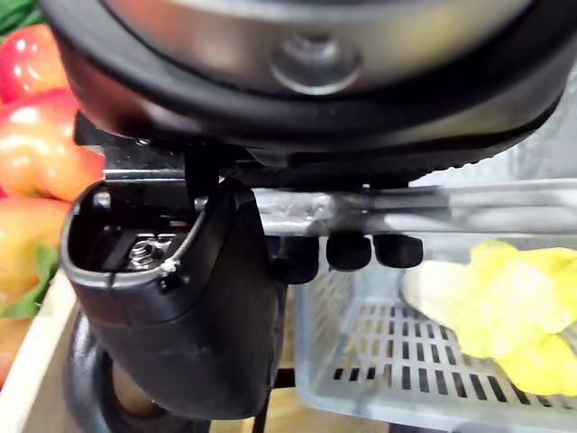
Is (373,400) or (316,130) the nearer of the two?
(316,130)

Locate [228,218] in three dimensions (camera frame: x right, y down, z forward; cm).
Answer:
(-1.5, 0.0, 6.4)

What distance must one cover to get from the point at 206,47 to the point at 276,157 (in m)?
0.026

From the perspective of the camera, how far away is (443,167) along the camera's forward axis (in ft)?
0.237

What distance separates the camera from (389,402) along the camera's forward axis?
0.222 m

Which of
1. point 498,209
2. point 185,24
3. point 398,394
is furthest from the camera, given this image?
point 398,394

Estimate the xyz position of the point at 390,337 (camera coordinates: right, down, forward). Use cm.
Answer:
(9.5, 11.6, 26.9)

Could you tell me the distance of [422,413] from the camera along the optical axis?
0.208 m

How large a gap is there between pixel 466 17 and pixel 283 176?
6.0 centimetres

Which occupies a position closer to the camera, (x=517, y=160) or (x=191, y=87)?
(x=191, y=87)

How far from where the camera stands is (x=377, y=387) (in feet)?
0.767

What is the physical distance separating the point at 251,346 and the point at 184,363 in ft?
0.067

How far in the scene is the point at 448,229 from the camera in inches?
3.78

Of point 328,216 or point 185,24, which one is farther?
point 328,216

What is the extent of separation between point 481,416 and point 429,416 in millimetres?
36

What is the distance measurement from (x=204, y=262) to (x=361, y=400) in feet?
0.781

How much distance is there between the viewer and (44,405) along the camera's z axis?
0.078 m

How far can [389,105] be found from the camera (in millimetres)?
47

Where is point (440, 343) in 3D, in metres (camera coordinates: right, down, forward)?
(0.134, 0.112, 0.249)

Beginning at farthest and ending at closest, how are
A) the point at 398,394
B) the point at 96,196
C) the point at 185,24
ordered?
the point at 398,394 > the point at 96,196 > the point at 185,24

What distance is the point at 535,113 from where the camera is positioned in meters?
0.054

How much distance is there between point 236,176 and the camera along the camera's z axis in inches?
3.48

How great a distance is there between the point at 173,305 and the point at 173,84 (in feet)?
0.127
